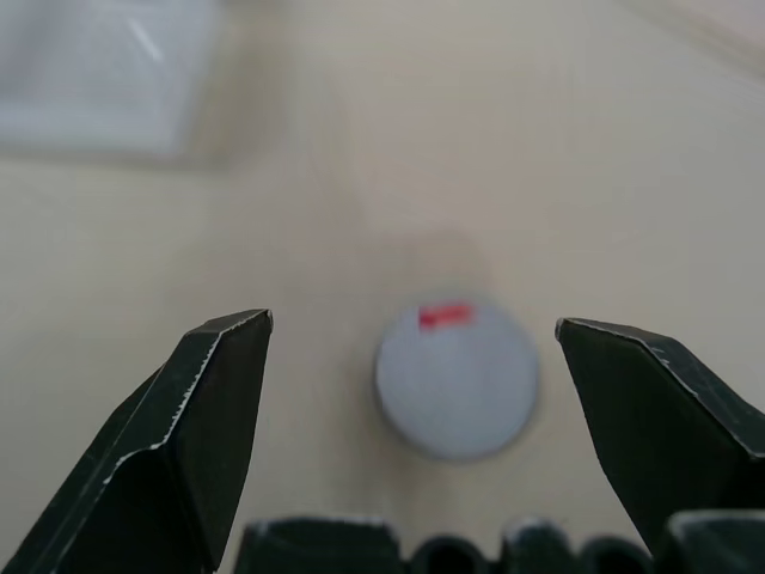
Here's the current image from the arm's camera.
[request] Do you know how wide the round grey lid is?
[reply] Around 1.8 inches, I'd say.
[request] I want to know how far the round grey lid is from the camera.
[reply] I'd estimate 5.1 inches.
